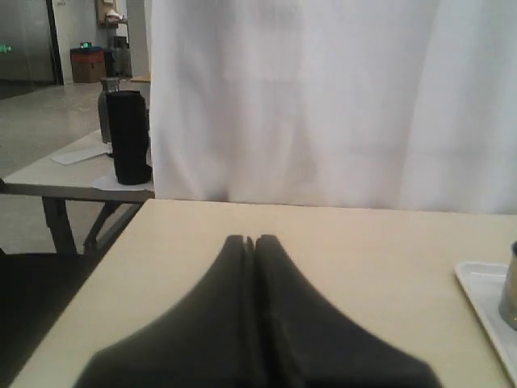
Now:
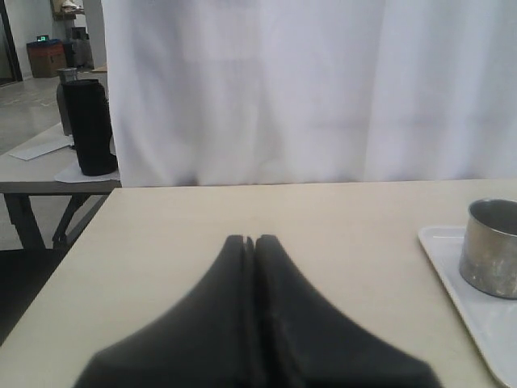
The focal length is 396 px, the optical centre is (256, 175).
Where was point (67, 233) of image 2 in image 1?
[98, 238]
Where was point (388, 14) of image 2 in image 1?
[433, 41]
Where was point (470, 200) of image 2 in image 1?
[513, 238]
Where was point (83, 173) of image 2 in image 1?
[119, 181]
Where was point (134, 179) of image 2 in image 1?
[167, 191]
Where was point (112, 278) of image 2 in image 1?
[142, 290]
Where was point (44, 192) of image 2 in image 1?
[81, 198]
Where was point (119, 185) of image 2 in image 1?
[153, 196]
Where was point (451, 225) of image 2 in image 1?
[489, 262]
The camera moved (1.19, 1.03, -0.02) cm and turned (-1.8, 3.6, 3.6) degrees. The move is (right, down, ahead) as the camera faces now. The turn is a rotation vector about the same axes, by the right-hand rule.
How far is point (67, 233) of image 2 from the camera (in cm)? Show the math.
Match in image 1: (98, 238)
Lens distortion: small
Corrected for the turn = (98, 238) rotated by (1.8, -3.6, -3.6) degrees = (73, 238)
Parallax in x = 73 - 67 = 6 px, too small to triangulate
Estimated depth: about 102.2 cm
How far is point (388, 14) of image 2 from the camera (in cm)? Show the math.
Match in image 1: (433, 41)
Lens distortion: small
Corrected for the turn = (433, 41) rotated by (1.8, -3.6, -3.6) degrees = (397, 21)
Parallax in x = 397 - 388 = 9 px, too small to triangulate
Estimated depth: about 57.2 cm
